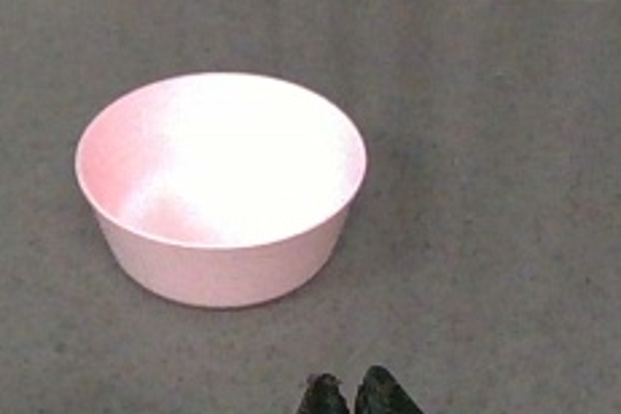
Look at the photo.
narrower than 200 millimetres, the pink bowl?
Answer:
yes
